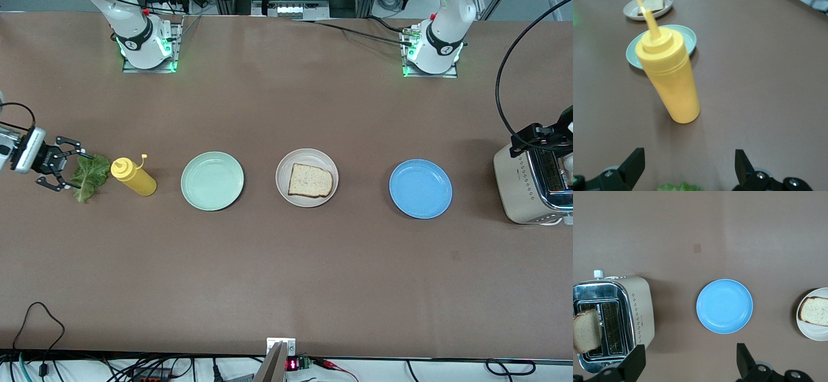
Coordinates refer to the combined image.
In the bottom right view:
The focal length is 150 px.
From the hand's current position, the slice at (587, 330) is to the left.
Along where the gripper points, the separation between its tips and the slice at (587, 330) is 20.3 centimeters.
